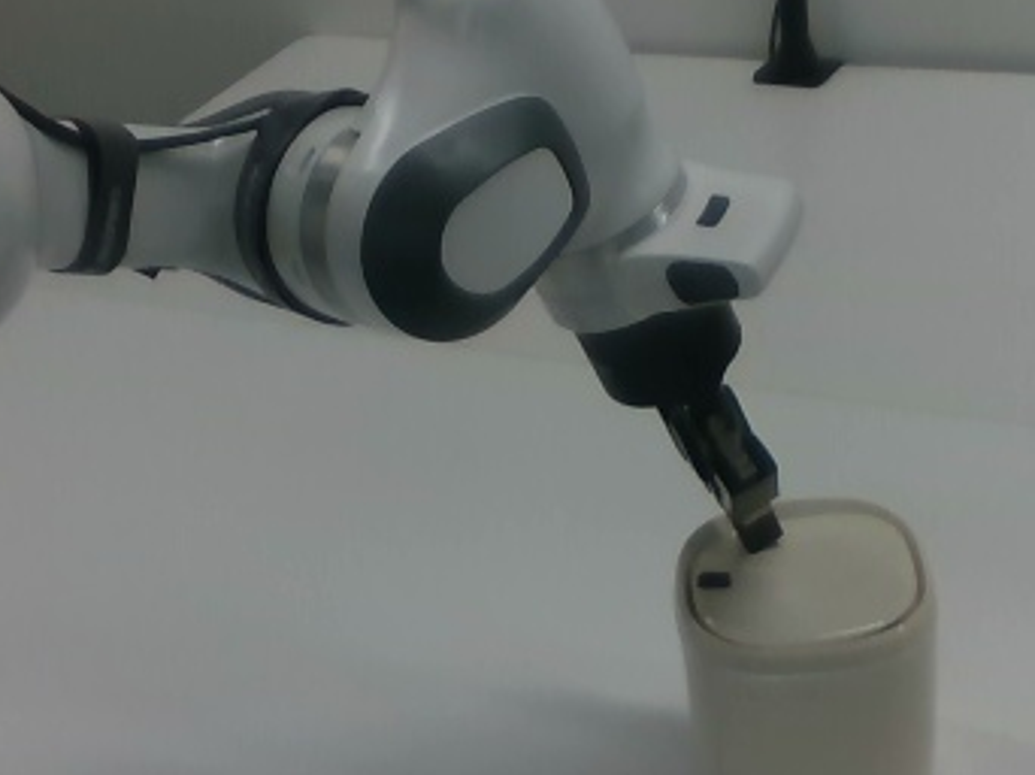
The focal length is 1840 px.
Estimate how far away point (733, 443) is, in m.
0.89
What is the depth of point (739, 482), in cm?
88.1
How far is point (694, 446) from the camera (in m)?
0.92
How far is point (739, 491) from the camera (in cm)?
88.5
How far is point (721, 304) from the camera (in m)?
0.88
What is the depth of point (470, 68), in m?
0.76
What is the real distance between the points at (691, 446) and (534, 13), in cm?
24.9
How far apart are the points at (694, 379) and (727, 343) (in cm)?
2.5
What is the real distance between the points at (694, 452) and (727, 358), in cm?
5.9
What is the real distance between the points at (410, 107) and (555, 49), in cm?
6.8
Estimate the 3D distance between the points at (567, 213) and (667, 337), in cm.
10.8
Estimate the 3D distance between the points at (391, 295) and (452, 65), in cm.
9.8
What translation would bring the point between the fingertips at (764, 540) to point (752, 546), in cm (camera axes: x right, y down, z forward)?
-0.8, 0.3, -1.0
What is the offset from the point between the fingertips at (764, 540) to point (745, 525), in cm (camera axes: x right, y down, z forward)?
-1.3, -0.9, -2.7
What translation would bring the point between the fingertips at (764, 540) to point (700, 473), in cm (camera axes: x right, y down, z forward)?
-3.9, -3.6, -5.5
